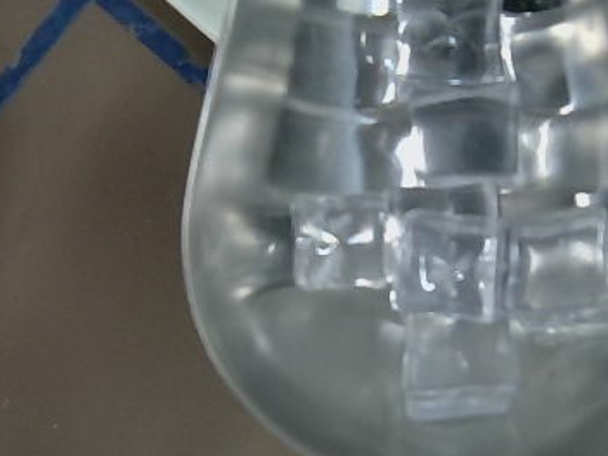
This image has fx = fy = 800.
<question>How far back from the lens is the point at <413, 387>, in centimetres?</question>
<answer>It's roughly 13.1 centimeters from the lens.</answer>
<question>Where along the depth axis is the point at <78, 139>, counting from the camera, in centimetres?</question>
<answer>Estimated at 34.2 centimeters.</answer>
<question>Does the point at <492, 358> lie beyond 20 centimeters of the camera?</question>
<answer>No</answer>
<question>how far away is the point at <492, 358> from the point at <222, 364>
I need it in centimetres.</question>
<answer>About 4.6 centimeters, straight-line.</answer>
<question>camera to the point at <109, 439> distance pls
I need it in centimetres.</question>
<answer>It's 34.0 centimeters away.</answer>
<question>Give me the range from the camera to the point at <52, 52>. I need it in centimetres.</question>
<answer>Close to 34.4 centimeters.</answer>
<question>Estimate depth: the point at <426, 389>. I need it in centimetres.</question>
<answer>I'd say 13.0 centimeters.</answer>
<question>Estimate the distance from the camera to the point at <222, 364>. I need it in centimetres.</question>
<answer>It's 14.0 centimeters away.</answer>
